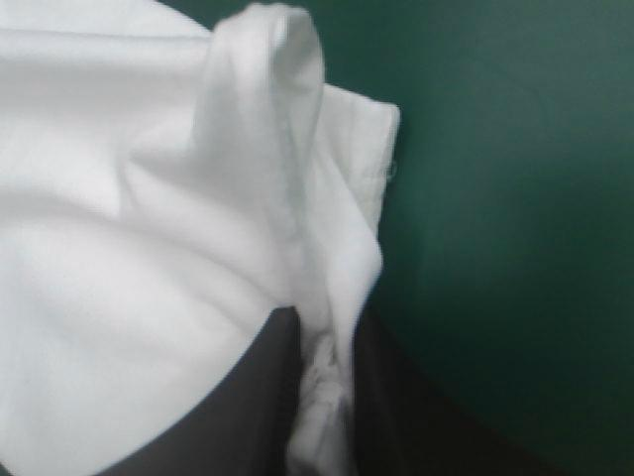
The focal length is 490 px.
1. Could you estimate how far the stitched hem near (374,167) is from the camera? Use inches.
4.9 in
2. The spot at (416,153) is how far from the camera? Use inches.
4.6 in
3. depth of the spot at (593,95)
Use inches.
3.9 in
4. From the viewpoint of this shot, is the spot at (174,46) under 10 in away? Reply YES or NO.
YES
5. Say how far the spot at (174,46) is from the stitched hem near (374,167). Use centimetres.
7.1 cm
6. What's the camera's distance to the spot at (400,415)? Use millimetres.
74 mm
